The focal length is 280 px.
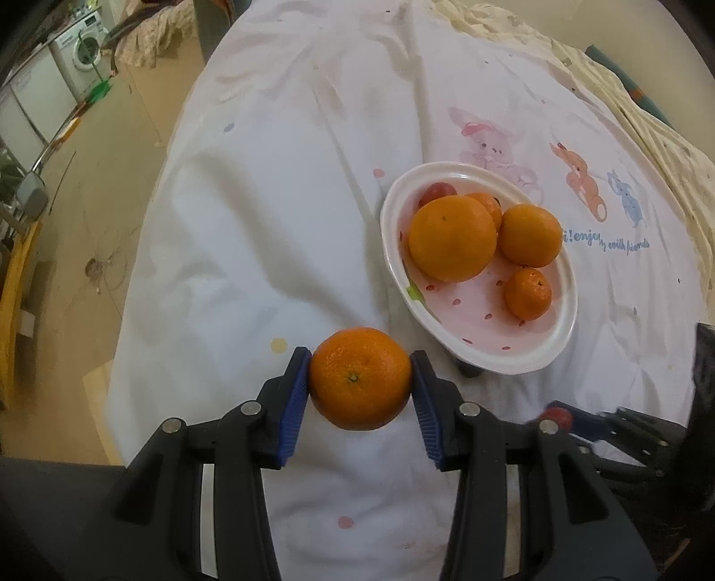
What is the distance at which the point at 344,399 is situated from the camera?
0.098 m

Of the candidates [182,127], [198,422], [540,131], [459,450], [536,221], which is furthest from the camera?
[540,131]

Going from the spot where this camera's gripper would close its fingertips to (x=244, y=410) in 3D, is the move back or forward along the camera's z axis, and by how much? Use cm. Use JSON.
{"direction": "back", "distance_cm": 5.6}

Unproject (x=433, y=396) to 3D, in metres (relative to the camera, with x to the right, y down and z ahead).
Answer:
(0.025, 0.036, 0.084)

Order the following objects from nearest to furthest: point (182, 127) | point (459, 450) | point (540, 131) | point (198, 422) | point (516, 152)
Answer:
point (459, 450) → point (198, 422) → point (182, 127) → point (516, 152) → point (540, 131)

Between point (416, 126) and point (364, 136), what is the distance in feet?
0.217

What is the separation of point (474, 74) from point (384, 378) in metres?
0.495

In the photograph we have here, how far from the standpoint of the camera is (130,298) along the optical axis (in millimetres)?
174

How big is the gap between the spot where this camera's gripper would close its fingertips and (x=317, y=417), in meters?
0.053

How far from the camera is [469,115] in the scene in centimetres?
29.0

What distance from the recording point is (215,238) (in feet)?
0.556

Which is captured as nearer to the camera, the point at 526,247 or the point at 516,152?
the point at 526,247

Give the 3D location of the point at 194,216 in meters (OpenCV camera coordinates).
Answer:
(-0.121, -0.052, 0.171)

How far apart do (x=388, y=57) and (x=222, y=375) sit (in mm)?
434

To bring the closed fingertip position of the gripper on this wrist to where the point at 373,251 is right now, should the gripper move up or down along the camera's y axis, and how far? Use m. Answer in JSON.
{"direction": "up", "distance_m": 0.060}

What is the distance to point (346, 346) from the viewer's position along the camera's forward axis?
0.106m

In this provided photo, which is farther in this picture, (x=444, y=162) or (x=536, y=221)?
(x=444, y=162)

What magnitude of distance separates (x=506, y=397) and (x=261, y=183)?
0.249m

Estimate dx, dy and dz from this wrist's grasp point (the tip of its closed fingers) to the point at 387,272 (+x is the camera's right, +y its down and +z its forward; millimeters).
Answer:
(20, -45, 62)

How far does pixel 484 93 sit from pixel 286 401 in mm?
465

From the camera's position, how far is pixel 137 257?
0.184 meters

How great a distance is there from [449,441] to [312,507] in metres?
0.124

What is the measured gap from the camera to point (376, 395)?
0.098 m

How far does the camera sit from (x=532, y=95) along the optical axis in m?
0.346

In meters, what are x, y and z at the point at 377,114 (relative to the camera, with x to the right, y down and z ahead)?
(0.020, -0.183, 0.251)

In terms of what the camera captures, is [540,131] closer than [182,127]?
No

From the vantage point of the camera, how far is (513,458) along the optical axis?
2.44 inches
